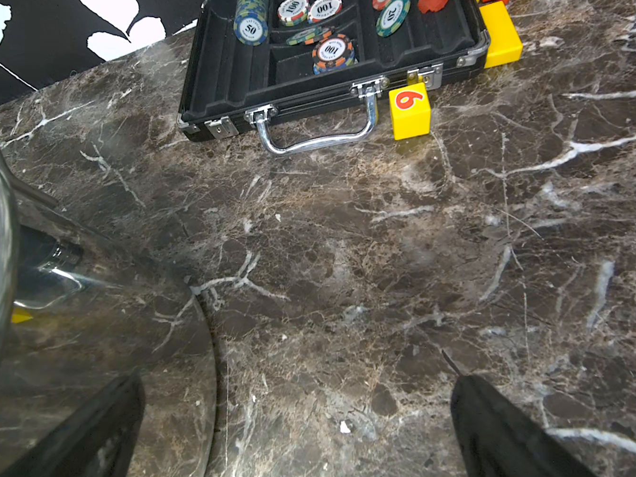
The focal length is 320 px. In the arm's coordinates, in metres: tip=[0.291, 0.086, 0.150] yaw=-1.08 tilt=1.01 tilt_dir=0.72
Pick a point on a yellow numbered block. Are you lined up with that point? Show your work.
Yellow numbered block: at (504, 50)
Where the gripper would land if lowered straight down: (365, 393)
Error right in the image ~ 0.135 m
Error up in the image ~ 0.223 m
Image right, in the arm's axes = (cos(yaw), sin(yaw)) = (cos(-1.08), sin(-1.08)) = (0.471, -0.882)
Image up, in the arm's axes = (-sin(yaw), cos(yaw)) = (0.882, 0.471)
Move = error right * image right + error up * image up = 0.135 * (0.471, -0.882) + 0.223 * (0.882, 0.471) = (0.260, -0.014) m
Target = tip + move = (0.291, 0.086) + (0.260, -0.014) = (0.551, 0.072) m
Distance to move = sqrt(0.260**2 + (-0.014)**2) = 0.260 m
Lined up (within 0.02 m)? 0.260 >= 0.02, so no
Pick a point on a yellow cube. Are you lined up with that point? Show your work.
Yellow cube: at (409, 102)
Where the gripper would land if lowered straight down: (365, 393)
Error right in the image ~ 0.059 m
Error up in the image ~ 0.184 m
Image right, in the arm's axes = (cos(yaw), sin(yaw)) = (cos(-1.08), sin(-1.08)) = (0.471, -0.882)
Image up, in the arm's axes = (-sin(yaw), cos(yaw)) = (0.882, 0.471)
Move = error right * image right + error up * image up = 0.059 * (0.471, -0.882) + 0.184 * (0.882, 0.471) = (0.190, 0.035) m
Target = tip + move = (0.291, 0.086) + (0.190, 0.035) = (0.481, 0.121) m
Distance to move = sqrt(0.190**2 + 0.035**2) = 0.193 m
Lined up (within 0.02 m)? 0.193 >= 0.02, so no
